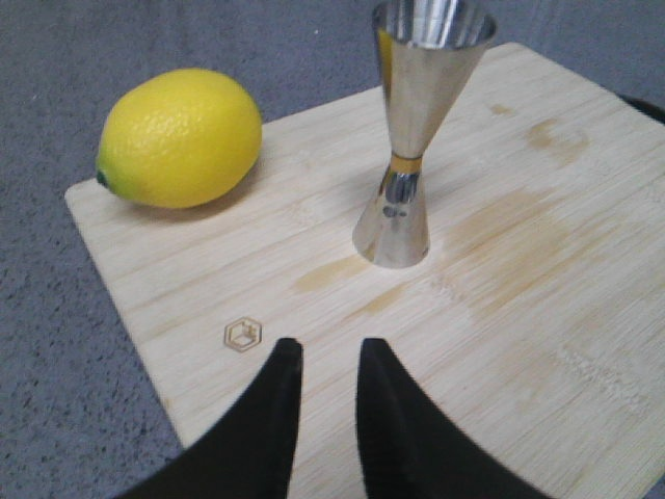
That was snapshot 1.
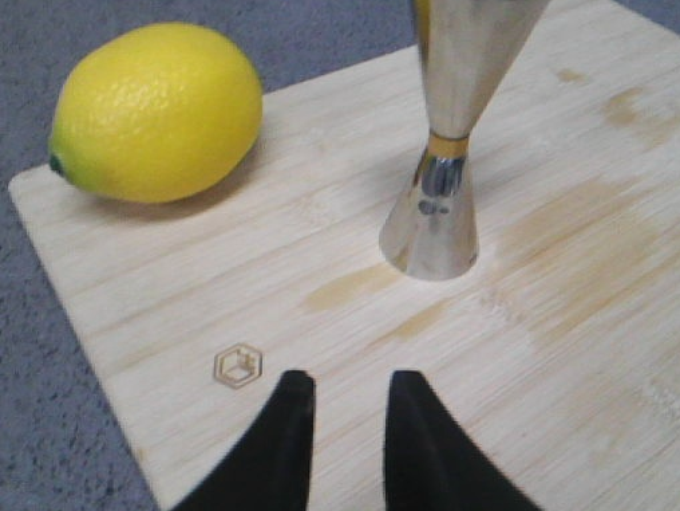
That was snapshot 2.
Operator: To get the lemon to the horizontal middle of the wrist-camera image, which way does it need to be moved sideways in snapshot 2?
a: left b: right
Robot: b
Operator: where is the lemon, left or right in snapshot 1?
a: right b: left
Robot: b
